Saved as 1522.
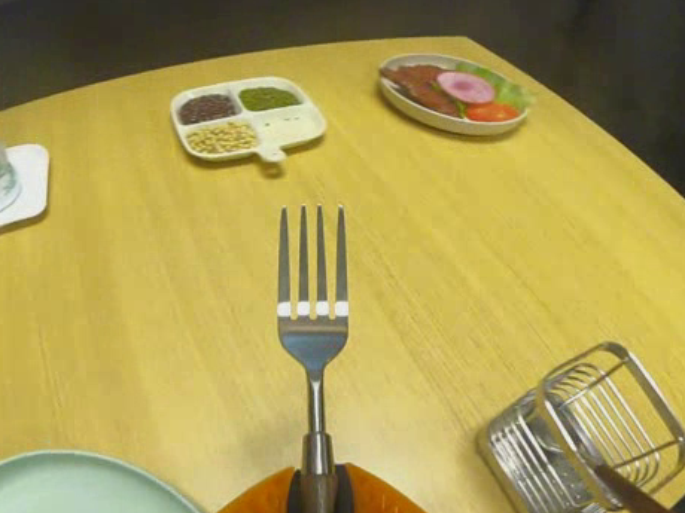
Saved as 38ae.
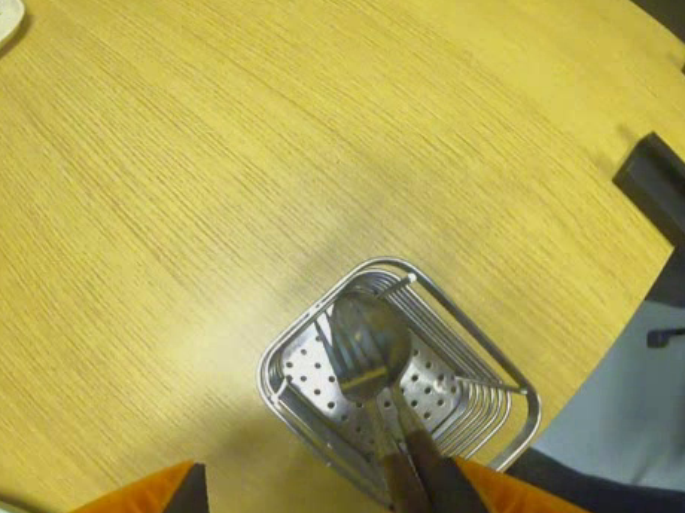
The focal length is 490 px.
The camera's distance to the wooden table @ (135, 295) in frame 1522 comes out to 34.8 cm.
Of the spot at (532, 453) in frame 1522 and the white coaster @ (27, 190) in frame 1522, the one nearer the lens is the spot at (532, 453) in frame 1522.
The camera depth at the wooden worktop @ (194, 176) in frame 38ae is 27.0 cm.
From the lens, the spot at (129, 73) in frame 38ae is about 29.0 cm away.
